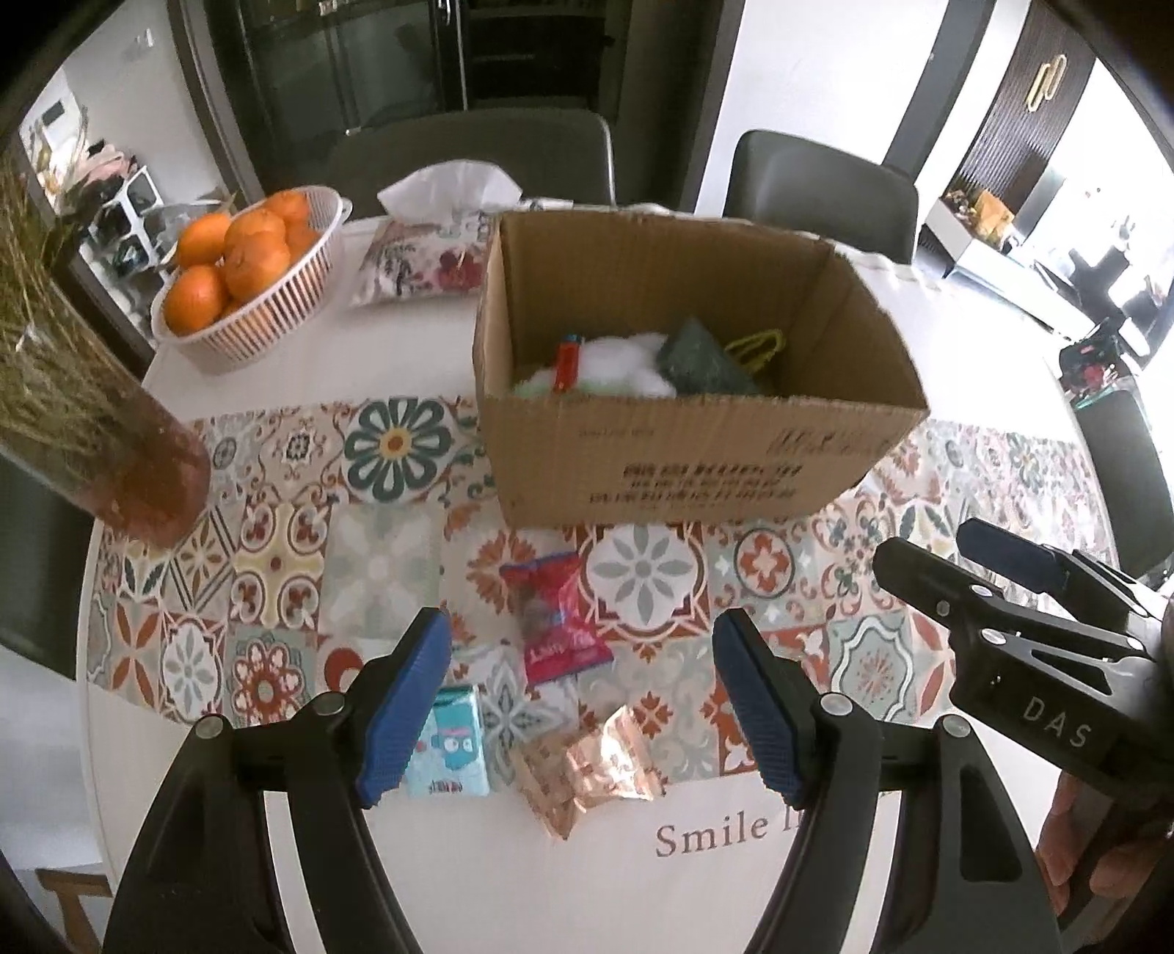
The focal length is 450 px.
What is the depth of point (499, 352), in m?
0.241
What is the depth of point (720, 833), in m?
0.237
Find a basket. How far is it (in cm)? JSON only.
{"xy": [271, 309], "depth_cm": 32.9}
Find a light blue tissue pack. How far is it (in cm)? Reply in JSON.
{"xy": [450, 742], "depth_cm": 23.2}
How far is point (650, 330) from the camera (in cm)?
32.6
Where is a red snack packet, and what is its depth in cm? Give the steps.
Location: (560, 624)
Edges: (538, 559), (571, 674)
Size in the image = √((571 - 538)² + (674 - 559)²) = 120 px
Actual size ≈ 7.6 cm
Distance from the camera = focal length × actual size / size in the image = 450 × 7.6 / 120 = 28.5 cm
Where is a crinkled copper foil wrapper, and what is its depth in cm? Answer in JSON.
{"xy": [587, 770], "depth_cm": 22.7}
